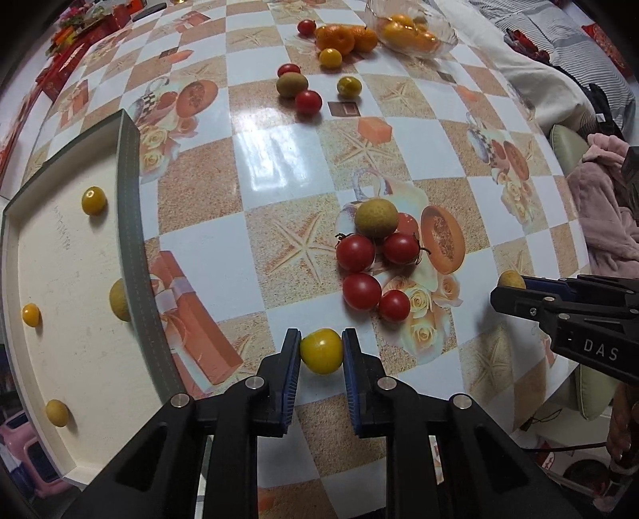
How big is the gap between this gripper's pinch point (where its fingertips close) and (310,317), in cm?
2.3

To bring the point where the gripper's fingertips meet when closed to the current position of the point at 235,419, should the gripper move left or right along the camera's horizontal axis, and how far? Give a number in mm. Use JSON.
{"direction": "left", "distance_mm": 25}

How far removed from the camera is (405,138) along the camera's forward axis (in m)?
0.179

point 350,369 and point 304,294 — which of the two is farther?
point 304,294

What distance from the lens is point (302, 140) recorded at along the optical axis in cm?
16.6

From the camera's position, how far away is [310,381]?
0.147 m

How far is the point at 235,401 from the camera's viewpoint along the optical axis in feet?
0.220

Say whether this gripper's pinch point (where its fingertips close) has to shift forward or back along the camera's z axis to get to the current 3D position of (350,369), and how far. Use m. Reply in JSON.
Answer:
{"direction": "back", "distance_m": 0.041}

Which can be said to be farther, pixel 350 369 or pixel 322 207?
pixel 322 207

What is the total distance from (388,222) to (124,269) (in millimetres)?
158

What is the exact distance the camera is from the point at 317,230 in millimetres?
159

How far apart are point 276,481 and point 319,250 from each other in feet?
0.569

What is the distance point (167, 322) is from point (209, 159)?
0.394 feet

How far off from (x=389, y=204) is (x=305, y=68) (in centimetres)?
17.0

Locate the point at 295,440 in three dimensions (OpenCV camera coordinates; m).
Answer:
(-0.018, 0.114, 0.139)

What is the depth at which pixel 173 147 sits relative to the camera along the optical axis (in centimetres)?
15.2

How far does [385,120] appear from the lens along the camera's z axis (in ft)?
0.589

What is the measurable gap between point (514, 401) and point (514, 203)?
0.200 m

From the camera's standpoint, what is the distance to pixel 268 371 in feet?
0.293

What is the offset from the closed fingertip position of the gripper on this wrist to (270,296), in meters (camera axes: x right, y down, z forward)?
(-0.032, -0.020, 0.019)

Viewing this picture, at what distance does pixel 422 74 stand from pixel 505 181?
15.5 cm

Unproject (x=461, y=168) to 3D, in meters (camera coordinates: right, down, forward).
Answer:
(0.127, -0.095, 0.184)

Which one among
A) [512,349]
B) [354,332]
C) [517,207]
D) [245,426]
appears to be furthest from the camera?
[517,207]

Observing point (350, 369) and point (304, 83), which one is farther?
point (304, 83)

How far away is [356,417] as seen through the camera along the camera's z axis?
0.229ft

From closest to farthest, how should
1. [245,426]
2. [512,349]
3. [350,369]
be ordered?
[245,426]
[350,369]
[512,349]

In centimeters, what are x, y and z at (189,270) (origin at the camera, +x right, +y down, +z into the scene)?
(-8.7, -0.1, 14.4)
